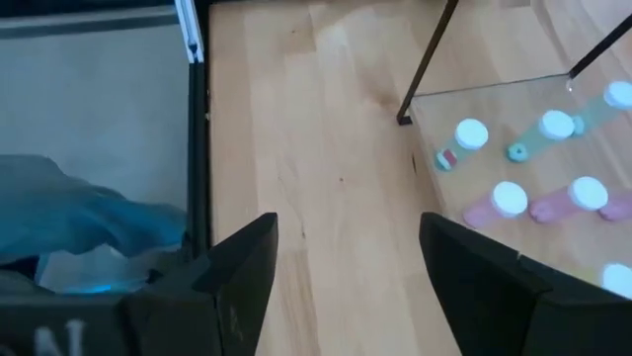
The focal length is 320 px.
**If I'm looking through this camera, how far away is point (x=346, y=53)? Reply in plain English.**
The z-distance from the camera to point (x=346, y=53) is 43.9 cm.

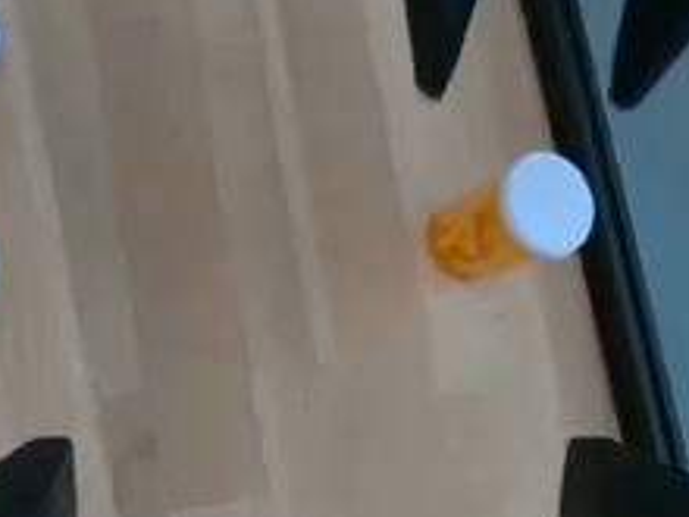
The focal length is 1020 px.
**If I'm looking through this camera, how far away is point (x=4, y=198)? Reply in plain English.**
The z-distance from the camera to point (x=4, y=198) is 35.8 cm.

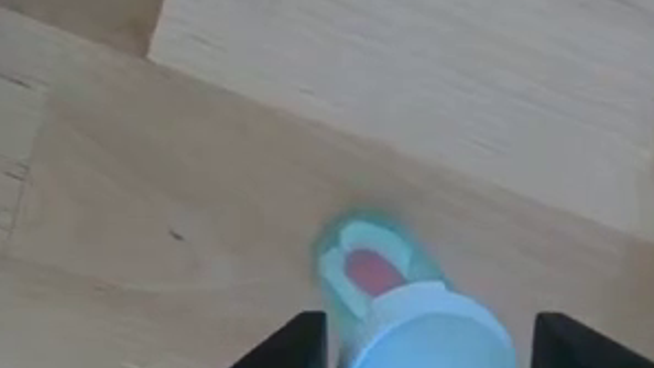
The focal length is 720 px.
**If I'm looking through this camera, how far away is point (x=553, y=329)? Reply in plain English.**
The z-distance from the camera to point (x=553, y=329) is 9.2 cm.

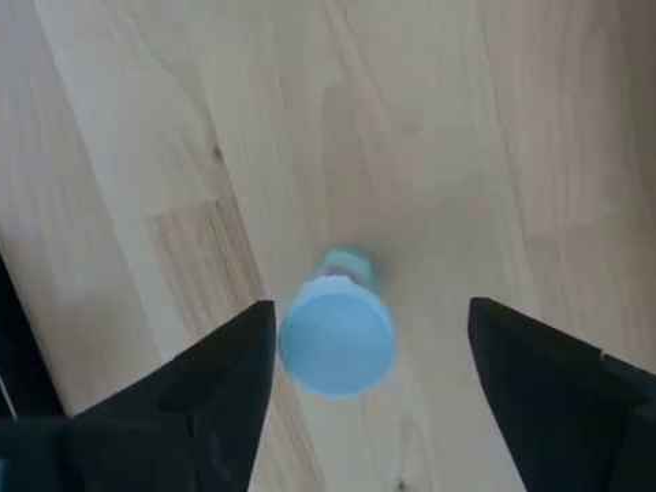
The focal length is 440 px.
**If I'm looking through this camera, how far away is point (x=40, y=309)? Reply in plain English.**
The z-distance from the camera to point (x=40, y=309) is 17.8 cm.

